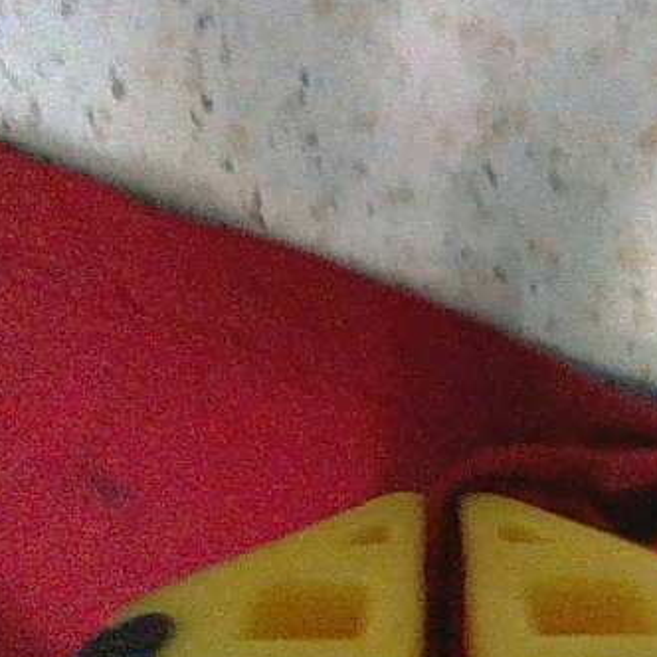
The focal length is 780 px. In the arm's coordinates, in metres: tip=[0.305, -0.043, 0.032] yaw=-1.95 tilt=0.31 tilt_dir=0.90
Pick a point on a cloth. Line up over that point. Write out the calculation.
Cloth: at (76, 394)
Where the gripper would land: (475, 456)
Gap right in the picture: about -0.067 m
Gap up in the picture: about -0.002 m
Picture right, in the arm's axes = (cos(yaw), sin(yaw)) = (cos(-1.95), sin(-1.95)) = (-0.370, -0.929)
Picture up, in the arm's axes = (-sin(yaw), cos(yaw)) = (0.929, -0.370)
Move = gap right * picture right + gap up * picture up = -0.067 * (-0.370, -0.929) + (-0.002) * (0.929, -0.370) = (0.023, 0.063) m
Goal = tip + move = (0.305, -0.043) + (0.023, 0.063) = (0.328, 0.020) m
Length of the move = sqrt(0.023^2 + 0.063^2) = 0.067 m
Lined up before moving (within 0.02 m)? 0.067 >= 0.02, so no
